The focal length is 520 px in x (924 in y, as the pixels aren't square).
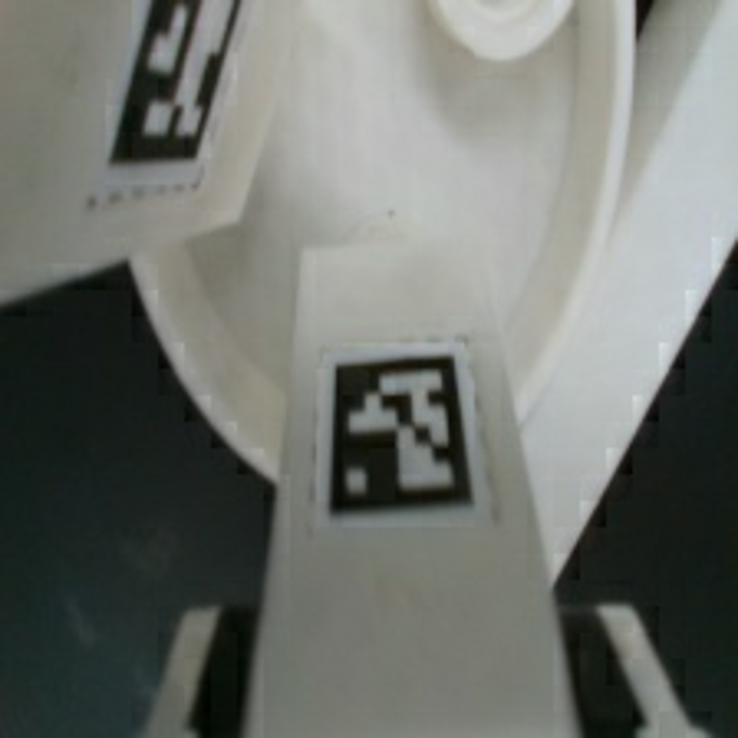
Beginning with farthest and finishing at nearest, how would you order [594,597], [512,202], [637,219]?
[594,597] > [512,202] > [637,219]

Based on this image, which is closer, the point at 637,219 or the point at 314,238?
the point at 637,219

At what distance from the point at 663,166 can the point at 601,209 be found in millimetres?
12

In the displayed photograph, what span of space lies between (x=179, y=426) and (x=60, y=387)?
0.039 meters

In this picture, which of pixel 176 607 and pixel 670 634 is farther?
pixel 176 607

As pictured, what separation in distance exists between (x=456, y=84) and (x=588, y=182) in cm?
3.4

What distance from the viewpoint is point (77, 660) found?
192 millimetres

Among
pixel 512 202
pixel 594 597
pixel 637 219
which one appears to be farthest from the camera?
pixel 594 597

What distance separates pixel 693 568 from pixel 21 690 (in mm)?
237

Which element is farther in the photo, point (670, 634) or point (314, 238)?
point (670, 634)

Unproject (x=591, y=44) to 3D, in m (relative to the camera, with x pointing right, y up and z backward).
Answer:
(0.045, 0.037, -0.108)

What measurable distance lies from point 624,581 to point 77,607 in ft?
0.604

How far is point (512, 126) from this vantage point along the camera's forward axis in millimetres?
123

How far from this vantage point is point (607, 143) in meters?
0.105

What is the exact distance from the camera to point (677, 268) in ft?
0.343

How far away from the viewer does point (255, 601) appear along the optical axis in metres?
0.177

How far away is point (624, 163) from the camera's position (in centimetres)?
10.8

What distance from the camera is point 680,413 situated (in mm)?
144

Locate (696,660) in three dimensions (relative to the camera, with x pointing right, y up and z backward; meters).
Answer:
(0.100, -0.052, -0.161)

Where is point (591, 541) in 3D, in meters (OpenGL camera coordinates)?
(0.065, -0.030, -0.156)

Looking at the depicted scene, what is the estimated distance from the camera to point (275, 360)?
5.32 inches

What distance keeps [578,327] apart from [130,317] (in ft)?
0.413

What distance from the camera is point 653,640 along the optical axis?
0.161 m
